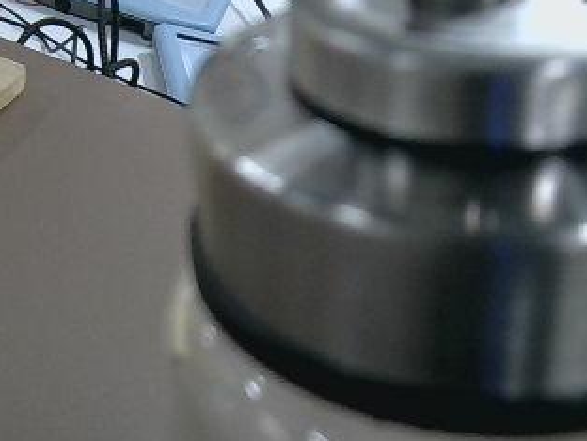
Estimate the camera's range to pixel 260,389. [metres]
0.298 m

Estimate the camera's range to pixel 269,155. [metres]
0.321 m

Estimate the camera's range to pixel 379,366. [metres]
0.285 m

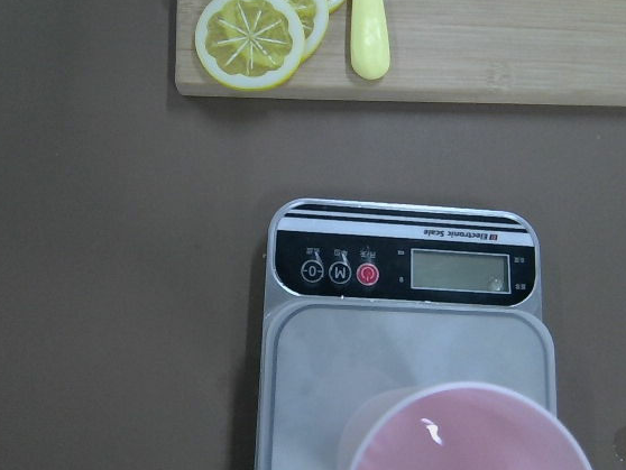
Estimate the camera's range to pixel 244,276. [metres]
0.289 m

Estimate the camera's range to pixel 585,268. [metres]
0.311 m

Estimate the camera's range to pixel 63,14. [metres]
0.302 m

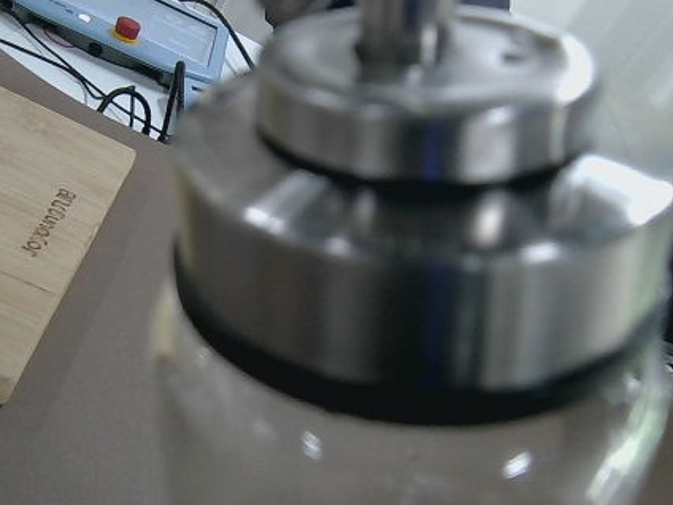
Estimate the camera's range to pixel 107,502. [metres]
0.302 m

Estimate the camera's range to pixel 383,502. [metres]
0.247 m

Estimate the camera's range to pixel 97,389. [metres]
0.346 m

